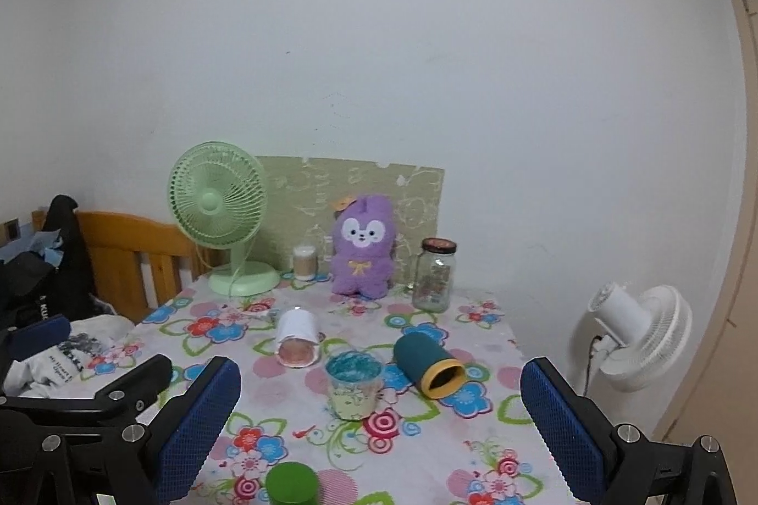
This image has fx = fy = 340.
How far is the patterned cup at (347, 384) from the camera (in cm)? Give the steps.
True span ≈ 5.8 cm
Endpoints: (330, 383), (379, 388)
Span in the image = sqrt((379 - 330)^2 + (388 - 383)^2) = 49 px
Distance = focal length * true span / span in the image = 340 * 5.8 / 49 = 40.2 cm
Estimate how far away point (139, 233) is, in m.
0.811
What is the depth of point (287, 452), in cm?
33.4
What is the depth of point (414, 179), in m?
0.764
